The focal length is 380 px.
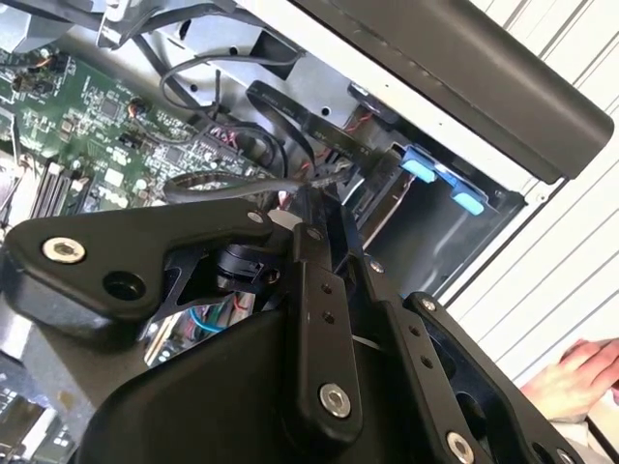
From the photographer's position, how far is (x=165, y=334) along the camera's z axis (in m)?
0.386

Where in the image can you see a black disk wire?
[241,189]

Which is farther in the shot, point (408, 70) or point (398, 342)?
point (408, 70)

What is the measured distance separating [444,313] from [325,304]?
0.049m

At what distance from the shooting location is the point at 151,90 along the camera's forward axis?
0.307 meters

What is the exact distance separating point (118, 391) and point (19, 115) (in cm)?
34.1

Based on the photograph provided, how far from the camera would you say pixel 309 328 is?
7.9 cm

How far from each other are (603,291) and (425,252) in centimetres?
28.1

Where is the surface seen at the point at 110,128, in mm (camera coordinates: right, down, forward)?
(-161, -83, 309)

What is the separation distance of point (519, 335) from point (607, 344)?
0.786ft

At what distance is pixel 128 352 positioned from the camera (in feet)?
0.229

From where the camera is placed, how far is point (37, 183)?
325 millimetres

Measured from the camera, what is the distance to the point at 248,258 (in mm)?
109

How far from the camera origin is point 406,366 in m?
0.082

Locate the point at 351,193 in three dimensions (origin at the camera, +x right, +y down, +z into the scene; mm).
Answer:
(23, -19, 204)

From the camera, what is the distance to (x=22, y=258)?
0.209 ft

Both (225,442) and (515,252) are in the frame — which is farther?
(515,252)

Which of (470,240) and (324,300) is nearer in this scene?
(324,300)
